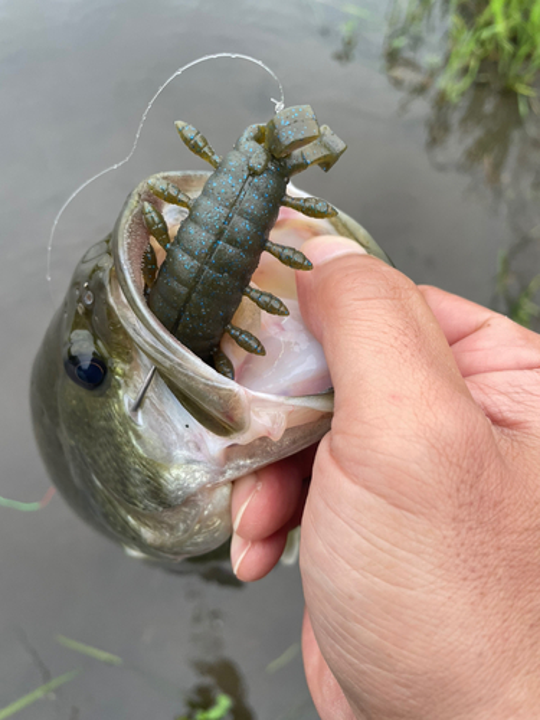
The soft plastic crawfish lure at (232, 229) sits 15.8 cm from the camera.
